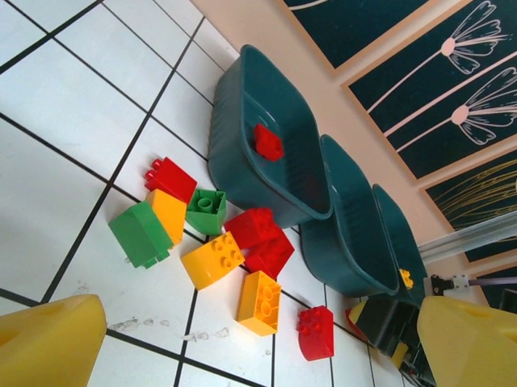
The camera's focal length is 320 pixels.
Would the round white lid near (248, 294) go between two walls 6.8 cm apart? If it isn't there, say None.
None
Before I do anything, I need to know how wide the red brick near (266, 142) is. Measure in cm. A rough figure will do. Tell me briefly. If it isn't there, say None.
Maybe 5 cm.
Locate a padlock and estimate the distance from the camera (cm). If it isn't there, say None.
None
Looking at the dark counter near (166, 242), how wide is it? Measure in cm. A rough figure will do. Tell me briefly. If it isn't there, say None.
None
